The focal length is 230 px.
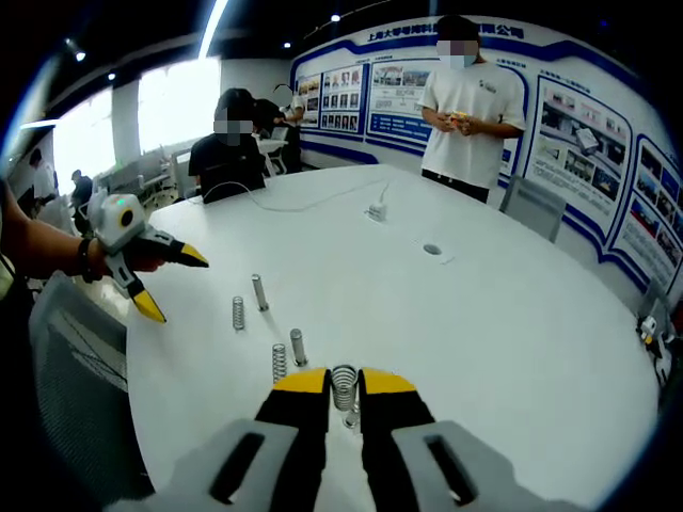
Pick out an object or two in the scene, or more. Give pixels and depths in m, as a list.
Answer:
- held spring [344,384]: 0.115 m

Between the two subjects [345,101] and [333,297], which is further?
[345,101]

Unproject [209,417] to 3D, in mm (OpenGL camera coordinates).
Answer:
(-145, -165, -164)

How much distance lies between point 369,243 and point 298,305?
0.709ft

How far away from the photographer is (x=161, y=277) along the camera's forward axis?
327mm

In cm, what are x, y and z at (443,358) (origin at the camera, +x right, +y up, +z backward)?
(12.6, -12.4, -25.1)

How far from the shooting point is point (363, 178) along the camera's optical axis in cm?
87.8

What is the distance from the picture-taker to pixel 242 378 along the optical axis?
21.3cm

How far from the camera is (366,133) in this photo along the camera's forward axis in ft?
8.692

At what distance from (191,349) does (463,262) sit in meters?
0.508

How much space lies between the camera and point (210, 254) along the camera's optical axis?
39.9 centimetres

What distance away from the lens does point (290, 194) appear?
0.679m

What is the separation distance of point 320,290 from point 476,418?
28.4 cm

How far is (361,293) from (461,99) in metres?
0.984

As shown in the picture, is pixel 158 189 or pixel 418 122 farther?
pixel 158 189

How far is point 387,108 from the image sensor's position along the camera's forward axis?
2.205 m

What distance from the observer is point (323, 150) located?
354.4 cm

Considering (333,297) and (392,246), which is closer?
(333,297)
